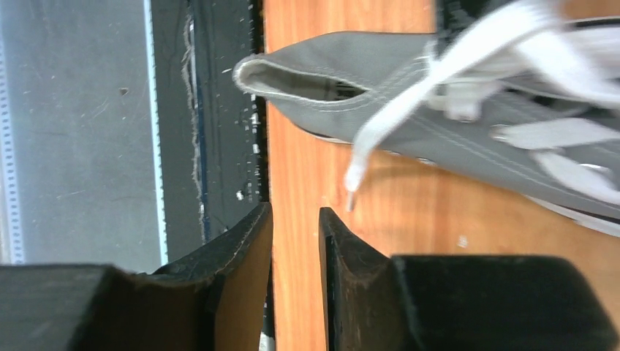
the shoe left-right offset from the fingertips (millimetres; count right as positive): 77
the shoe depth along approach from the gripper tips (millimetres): 10
